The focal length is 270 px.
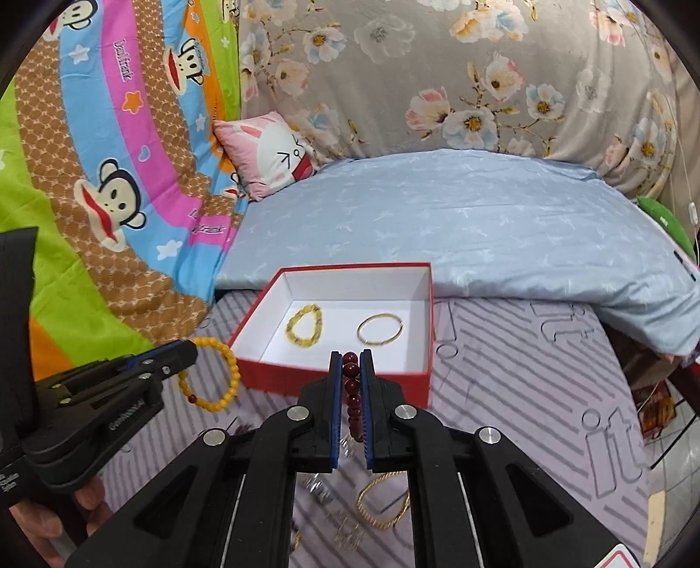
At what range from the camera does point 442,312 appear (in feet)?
1.207

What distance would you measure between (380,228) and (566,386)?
1.428ft

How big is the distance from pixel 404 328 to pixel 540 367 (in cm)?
19.0

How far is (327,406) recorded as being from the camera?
0.081 meters

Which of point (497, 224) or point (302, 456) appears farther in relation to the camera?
point (497, 224)

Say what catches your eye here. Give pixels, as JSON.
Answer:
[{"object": "gold chain", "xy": [383, 502]}, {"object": "yellow bead bracelet", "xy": [215, 375]}, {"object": "thin gold bangle", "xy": [379, 329]}, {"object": "dark red bead bracelet", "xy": [352, 398]}, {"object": "red box", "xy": [310, 378]}, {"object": "yellow crystal bracelet", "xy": [303, 329]}]

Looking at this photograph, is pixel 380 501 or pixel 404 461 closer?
pixel 404 461

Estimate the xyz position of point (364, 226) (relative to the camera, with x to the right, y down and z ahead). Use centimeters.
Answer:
(2.7, -14.2, 55.6)

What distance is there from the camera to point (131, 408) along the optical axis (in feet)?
0.254

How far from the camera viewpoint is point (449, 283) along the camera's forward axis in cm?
37.3

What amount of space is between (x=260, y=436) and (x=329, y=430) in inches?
0.78

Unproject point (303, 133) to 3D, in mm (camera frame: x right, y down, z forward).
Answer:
(-209, -699, 1020)

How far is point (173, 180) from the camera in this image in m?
0.567

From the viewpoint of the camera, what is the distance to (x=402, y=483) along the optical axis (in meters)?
0.201

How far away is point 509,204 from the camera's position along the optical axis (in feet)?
1.832

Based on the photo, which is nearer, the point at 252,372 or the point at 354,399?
the point at 354,399

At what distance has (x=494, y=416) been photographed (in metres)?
0.231

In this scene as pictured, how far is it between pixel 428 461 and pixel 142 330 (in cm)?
52.8
